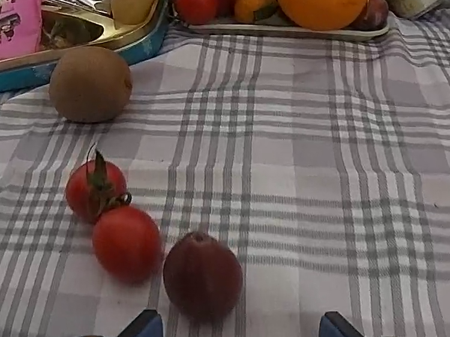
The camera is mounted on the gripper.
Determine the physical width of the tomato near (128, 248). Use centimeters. approx. 3.4 centimeters
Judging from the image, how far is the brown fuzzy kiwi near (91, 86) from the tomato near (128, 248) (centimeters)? approx. 12.8 centimeters
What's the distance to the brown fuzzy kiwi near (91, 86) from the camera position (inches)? approx. 10.7 inches
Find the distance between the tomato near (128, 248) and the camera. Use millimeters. approx. 206 millimeters
